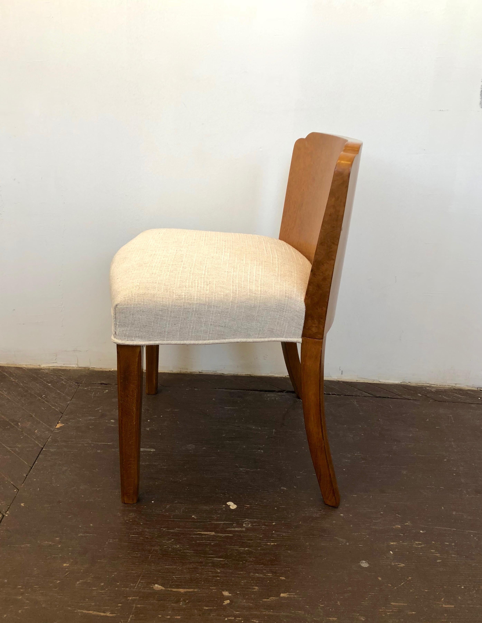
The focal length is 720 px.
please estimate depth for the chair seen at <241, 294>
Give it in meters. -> 1.563 m.
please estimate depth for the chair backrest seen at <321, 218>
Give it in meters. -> 1.671 m.
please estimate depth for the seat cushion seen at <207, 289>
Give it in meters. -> 1.554 m.
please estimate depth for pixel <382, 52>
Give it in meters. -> 1.966 m.
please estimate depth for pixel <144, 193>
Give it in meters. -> 2.120 m.
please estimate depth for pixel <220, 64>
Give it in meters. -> 1.985 m.
